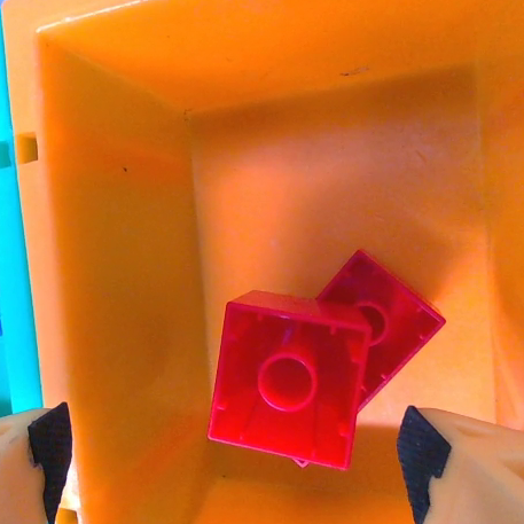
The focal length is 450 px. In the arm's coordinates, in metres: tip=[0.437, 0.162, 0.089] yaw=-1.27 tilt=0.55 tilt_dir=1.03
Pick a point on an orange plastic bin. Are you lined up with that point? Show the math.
Orange plastic bin: pixel (226, 135)
Spot straight below the gripper: (259, 403)
Error right in the image ≈ -0.030 m
Error up in the image ≈ 0.077 m
Image right, in the arm's axes = (cos(yaw), sin(yaw)) = (cos(-1.27), sin(-1.27)) = (0.296, -0.955)
Image up, in the arm's axes = (-sin(yaw), cos(yaw)) = (0.955, 0.296)
Move = error right · image right + error up · image up = -0.030 · (0.296, -0.955) + 0.077 · (0.955, 0.296) = (0.065, 0.051) m
New position = tip + move = (0.437, 0.162) + (0.065, 0.051) = (0.502, 0.213) m
Length of the move = √(0.065² + 0.051²) = 0.083 m
Lined up (within 0.02 m)? 0.083 ≥ 0.02, so no
